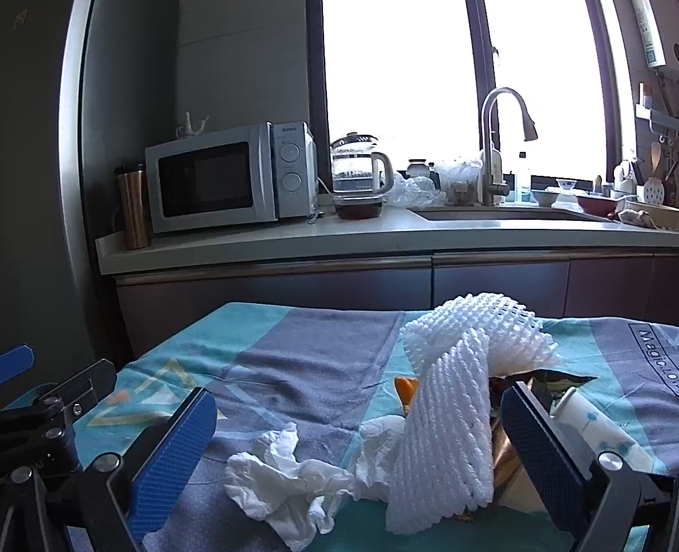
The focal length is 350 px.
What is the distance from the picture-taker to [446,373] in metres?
0.186

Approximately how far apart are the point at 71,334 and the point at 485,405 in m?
0.853

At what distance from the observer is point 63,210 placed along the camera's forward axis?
568 millimetres

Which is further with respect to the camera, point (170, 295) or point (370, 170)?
point (370, 170)

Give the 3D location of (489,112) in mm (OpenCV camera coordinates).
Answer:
(500, -563, 1023)

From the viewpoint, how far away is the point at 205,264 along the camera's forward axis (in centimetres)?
69.3

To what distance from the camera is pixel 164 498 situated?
2.74 inches

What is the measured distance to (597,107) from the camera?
120.0cm

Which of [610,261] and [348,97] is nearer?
[610,261]

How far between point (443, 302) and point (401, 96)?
0.925 metres

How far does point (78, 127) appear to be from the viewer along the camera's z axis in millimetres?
585

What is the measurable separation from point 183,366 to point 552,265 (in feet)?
2.420

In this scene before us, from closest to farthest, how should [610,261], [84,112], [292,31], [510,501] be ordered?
1. [510,501]
2. [84,112]
3. [610,261]
4. [292,31]

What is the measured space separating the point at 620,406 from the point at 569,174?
1439mm

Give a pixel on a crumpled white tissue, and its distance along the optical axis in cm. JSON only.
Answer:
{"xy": [292, 486], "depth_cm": 18.6}

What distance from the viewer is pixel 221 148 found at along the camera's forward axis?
800 millimetres

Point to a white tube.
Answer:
(606,434)

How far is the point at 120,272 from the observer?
692mm

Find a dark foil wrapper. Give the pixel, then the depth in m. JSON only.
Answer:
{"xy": [554, 380], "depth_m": 0.202}

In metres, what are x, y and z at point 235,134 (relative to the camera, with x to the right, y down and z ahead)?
(-0.254, -0.345, 0.781)
